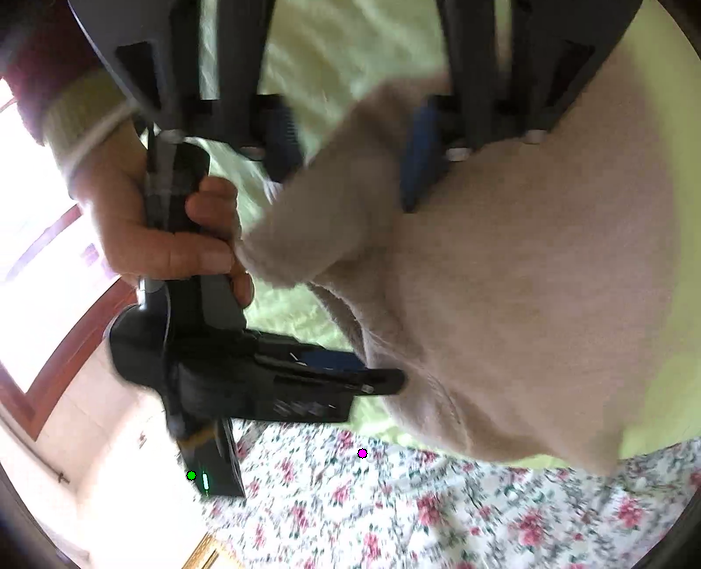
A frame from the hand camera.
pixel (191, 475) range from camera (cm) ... 10.1
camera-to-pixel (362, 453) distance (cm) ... 43.1
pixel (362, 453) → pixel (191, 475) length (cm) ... 41.1
